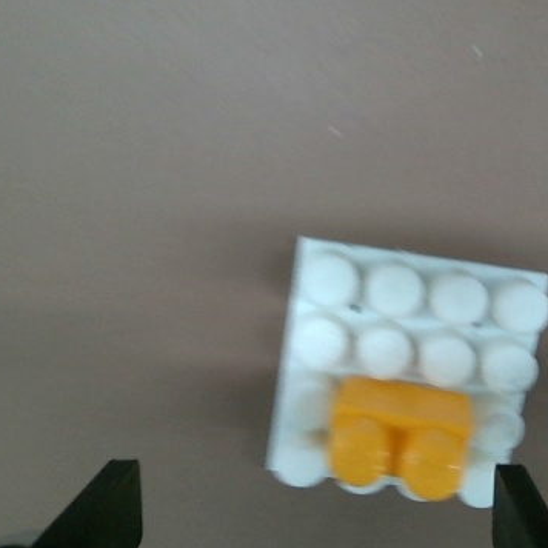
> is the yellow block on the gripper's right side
Yes.
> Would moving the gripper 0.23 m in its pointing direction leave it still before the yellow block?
No.
